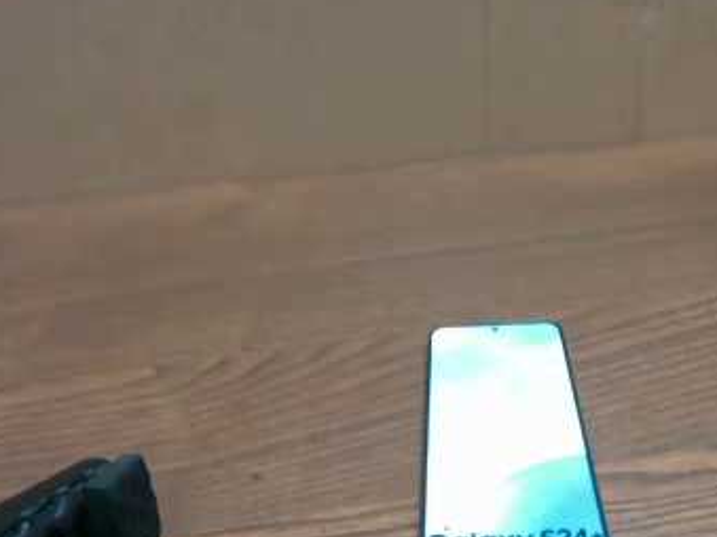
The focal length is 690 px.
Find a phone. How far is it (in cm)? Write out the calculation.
Position in the image: (510, 449)
Opposite edges: (423, 457), (588, 450)
Apparent span = √((588 − 423)² + (457 − 450)²) = 165 px
Physical span ≈ 7.5 cm
Distance from the camera = focal length × physical span ÷ apparent span = 690 × 7.5 ÷ 165 = 31.4 cm
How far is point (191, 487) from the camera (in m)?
0.31
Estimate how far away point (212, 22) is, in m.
0.55
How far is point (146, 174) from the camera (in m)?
0.59
